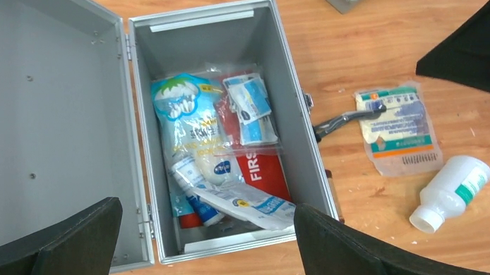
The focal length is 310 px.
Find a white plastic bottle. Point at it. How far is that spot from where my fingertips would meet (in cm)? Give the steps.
Where the fingertips would meet: pixel (205, 209), depth ≈ 14.9 cm
White plastic bottle: pixel (464, 175), depth ≈ 34.7 cm
Forward = object depth − fingertip depth = 34.7 − 14.9 = 19.8 cm
Right of the fingertips ≈ 29.8 cm
Down from the fingertips ≈ -1.4 cm
Straight-line distance = √(forward² + right² + down²) = √(19.8² + 29.8² + (-1.4)²) = 35.8 cm
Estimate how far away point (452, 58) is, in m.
0.230
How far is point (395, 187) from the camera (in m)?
0.388
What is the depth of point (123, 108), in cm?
29.3
